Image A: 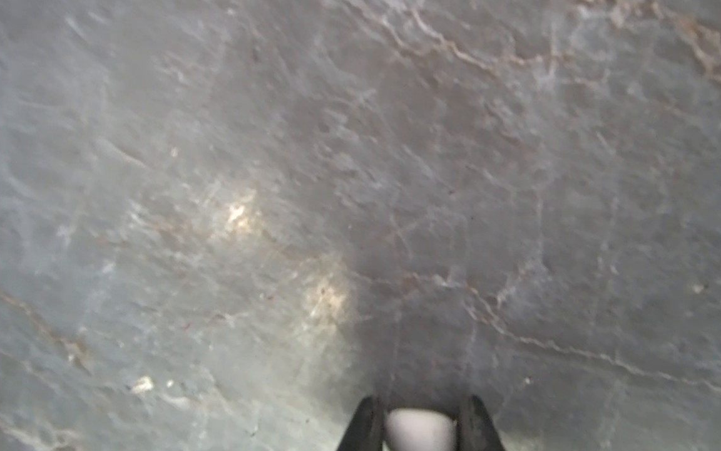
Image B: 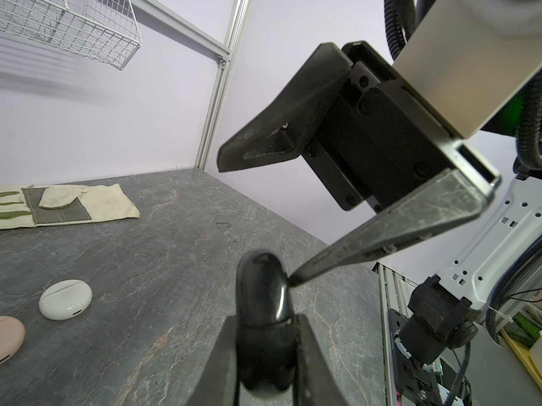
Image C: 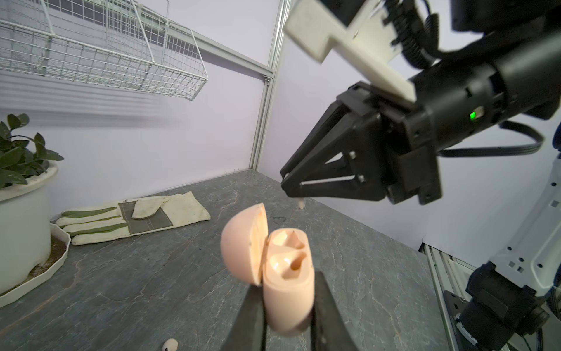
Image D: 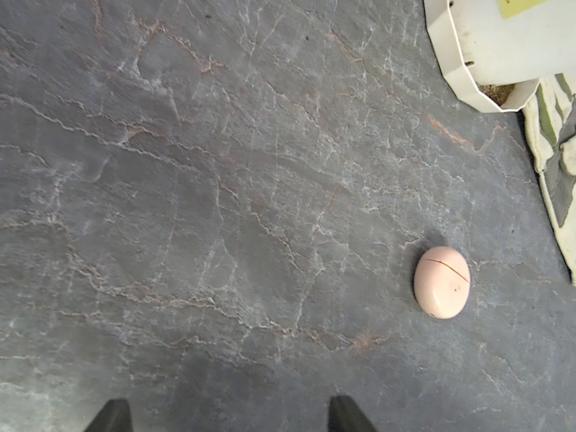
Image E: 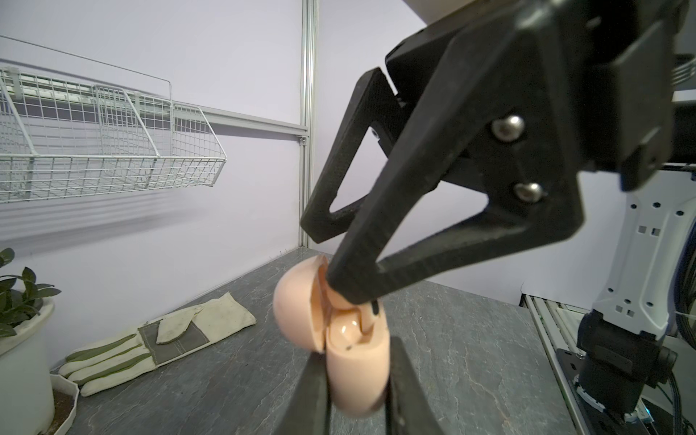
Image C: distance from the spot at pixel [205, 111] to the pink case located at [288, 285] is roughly six hundred fifty-nine millimetres
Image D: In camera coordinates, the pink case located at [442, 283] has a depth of two hundred eighty-two millimetres.
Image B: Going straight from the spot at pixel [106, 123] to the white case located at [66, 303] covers four hundred thirty-four millimetres.
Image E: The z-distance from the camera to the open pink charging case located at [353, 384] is sixty-nine millimetres.
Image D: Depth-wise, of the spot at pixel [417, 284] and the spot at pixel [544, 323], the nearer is the spot at pixel [417, 284].
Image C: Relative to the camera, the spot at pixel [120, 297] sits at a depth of two hundred eighty-six millimetres.
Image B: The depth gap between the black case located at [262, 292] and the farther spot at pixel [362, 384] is two hundred seventy millimetres.
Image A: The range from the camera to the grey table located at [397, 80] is eighty-one millimetres.
